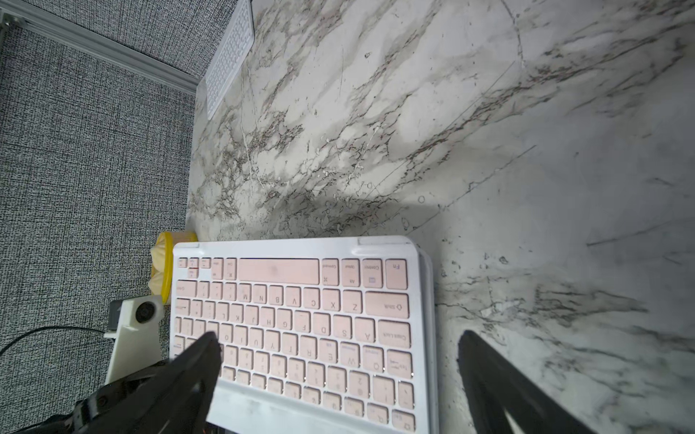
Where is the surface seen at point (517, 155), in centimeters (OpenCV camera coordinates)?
(11.2, -3.3, 15.2)

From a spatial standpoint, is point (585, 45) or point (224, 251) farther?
point (224, 251)

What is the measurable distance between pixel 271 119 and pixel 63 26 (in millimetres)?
675

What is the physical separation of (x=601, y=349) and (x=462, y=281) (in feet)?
0.221

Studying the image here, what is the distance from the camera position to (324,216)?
0.919 ft

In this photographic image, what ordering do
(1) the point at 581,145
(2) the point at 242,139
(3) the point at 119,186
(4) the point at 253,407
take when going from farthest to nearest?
(3) the point at 119,186
(2) the point at 242,139
(4) the point at 253,407
(1) the point at 581,145

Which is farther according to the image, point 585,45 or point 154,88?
point 154,88

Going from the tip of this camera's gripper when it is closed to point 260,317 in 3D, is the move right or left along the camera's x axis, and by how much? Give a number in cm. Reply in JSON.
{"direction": "left", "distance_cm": 6.7}

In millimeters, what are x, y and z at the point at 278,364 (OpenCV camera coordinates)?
(-47, 111, 190)

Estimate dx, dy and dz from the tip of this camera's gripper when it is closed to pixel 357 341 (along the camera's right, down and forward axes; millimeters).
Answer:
(11, 29, 65)

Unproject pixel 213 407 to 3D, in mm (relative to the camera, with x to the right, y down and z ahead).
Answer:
(-114, 166, 220)

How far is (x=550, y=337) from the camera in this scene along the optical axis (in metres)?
0.133

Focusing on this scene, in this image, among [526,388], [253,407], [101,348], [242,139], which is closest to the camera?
[526,388]

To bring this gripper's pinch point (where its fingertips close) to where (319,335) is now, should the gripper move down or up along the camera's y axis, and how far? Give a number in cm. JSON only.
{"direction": "down", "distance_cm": 3.3}

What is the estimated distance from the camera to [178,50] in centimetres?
67.4

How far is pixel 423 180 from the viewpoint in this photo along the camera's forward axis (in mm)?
196

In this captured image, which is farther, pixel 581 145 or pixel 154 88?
pixel 154 88

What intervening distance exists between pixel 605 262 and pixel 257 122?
45.2 centimetres

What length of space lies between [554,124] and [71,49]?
1.015m

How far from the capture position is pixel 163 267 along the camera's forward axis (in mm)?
531

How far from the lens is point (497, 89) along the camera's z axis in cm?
16.3

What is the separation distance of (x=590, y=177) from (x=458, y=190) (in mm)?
67

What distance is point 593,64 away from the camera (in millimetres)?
131

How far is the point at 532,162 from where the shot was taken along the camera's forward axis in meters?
0.146

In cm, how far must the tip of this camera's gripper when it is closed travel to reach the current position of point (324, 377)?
9.5

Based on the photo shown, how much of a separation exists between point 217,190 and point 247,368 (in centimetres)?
43.6

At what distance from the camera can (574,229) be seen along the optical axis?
5.13 inches
